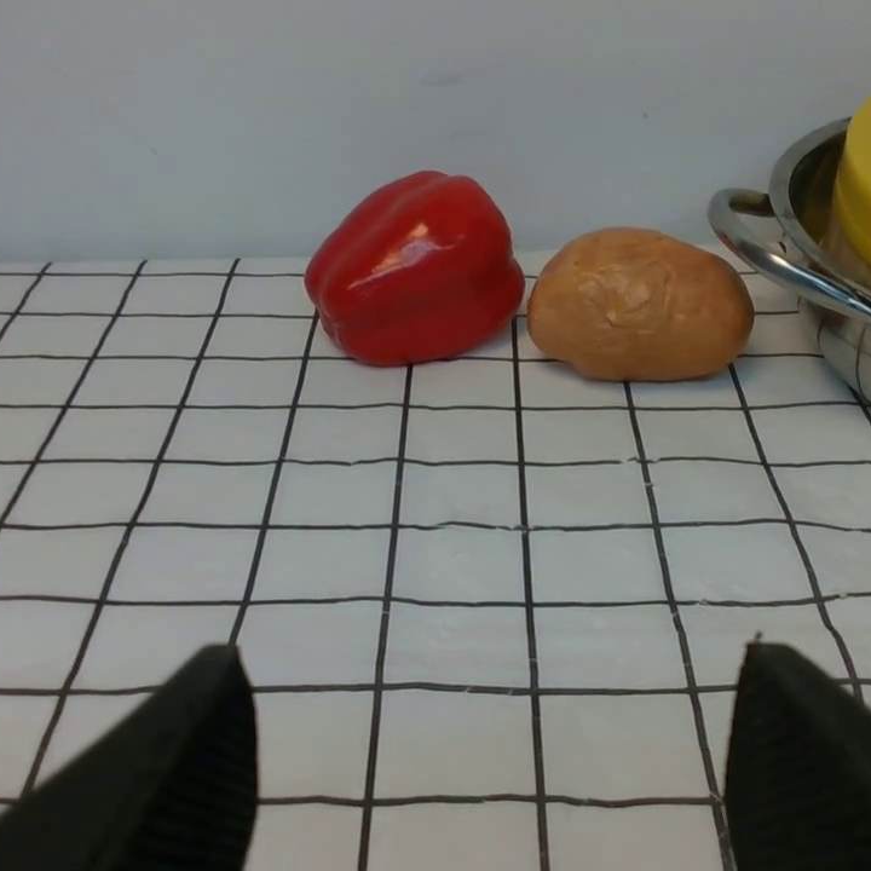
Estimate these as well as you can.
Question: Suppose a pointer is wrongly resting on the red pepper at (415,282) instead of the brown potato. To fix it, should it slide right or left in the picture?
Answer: Right

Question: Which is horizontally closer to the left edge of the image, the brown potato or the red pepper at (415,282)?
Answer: The red pepper

